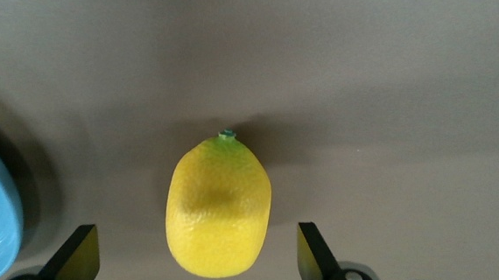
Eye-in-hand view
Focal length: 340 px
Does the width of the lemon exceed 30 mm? yep
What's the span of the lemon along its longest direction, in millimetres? 84
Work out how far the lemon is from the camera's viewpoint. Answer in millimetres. 177
